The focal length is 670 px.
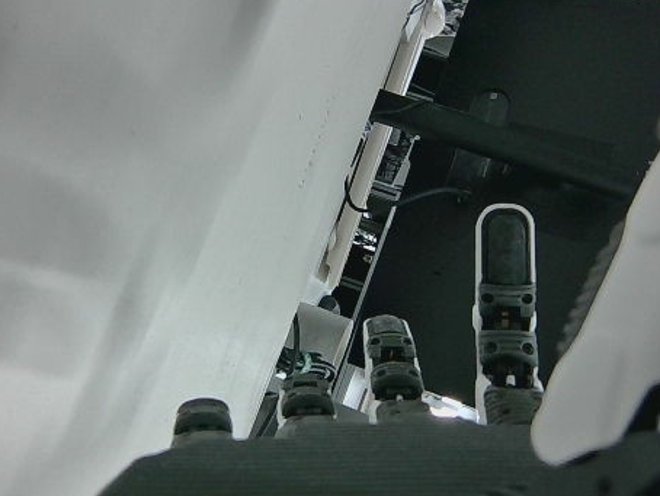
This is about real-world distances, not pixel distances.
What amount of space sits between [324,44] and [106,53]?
0.208m

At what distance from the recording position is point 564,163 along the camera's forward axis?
2.171ft

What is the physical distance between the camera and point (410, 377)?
20.7cm

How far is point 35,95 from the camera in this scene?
0.144 m

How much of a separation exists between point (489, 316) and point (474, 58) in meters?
0.637

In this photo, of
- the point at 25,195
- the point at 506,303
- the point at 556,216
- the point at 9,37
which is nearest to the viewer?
the point at 9,37

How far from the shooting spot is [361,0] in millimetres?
401

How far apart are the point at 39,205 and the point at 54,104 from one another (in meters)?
0.026

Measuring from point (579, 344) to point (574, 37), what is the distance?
2.569 feet

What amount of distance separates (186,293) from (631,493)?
0.761 ft

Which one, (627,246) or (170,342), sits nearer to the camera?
(627,246)

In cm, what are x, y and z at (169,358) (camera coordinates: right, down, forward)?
(-7.0, 4.8, 29.7)

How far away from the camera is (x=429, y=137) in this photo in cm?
68.3

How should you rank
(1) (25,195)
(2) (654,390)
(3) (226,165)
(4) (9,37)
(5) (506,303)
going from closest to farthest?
(2) (654,390) → (4) (9,37) → (1) (25,195) → (5) (506,303) → (3) (226,165)

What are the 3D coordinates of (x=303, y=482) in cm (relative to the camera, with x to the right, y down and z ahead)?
(-0.4, 3.2, 9.4)

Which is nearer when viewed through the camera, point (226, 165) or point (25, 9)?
point (25, 9)

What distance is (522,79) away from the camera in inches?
30.55

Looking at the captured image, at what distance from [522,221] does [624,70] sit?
0.626m

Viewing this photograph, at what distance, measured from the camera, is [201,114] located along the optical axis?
232 millimetres

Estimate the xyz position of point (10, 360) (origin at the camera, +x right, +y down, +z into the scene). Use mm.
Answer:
(-83, 29, 177)

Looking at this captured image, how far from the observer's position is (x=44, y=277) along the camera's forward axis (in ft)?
0.581

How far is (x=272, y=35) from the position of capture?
0.886 feet

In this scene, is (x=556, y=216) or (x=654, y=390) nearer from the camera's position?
(x=654, y=390)
